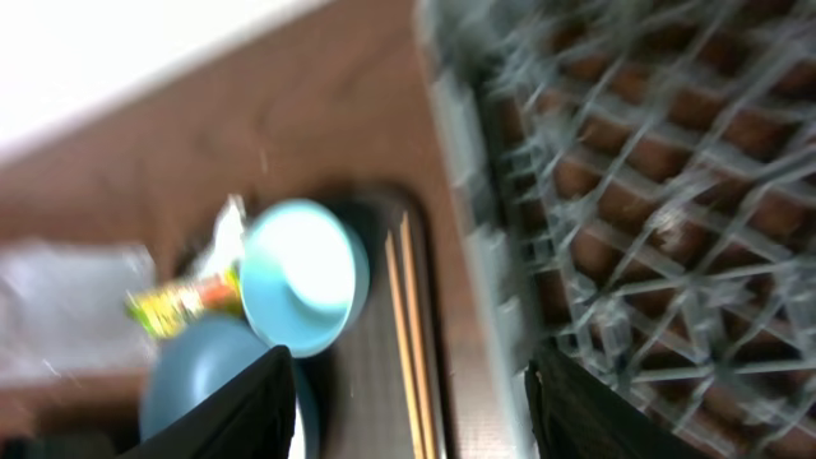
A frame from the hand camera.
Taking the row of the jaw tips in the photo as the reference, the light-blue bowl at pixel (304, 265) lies above it.
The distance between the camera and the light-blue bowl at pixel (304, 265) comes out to 38.7 centimetres.
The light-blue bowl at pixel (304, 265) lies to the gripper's left.
